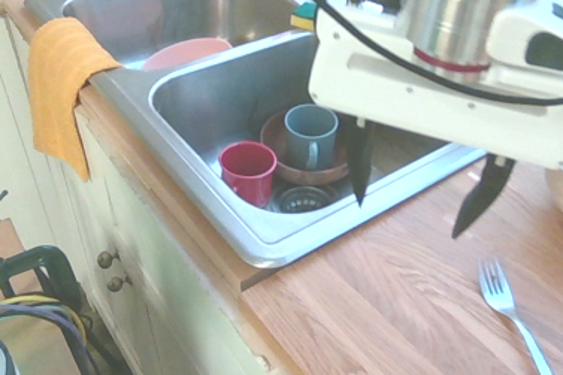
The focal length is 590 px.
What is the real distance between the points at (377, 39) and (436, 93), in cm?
5.8
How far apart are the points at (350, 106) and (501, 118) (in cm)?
10.8
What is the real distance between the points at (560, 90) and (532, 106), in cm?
2.4
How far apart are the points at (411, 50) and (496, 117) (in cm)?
7.6
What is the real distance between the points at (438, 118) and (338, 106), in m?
0.07
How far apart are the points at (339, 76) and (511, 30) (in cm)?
12.8
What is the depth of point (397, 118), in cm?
44.1
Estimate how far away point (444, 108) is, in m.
0.42
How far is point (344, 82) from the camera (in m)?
0.44
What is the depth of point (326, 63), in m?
0.44
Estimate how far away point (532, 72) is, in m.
0.38
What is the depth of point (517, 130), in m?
0.41
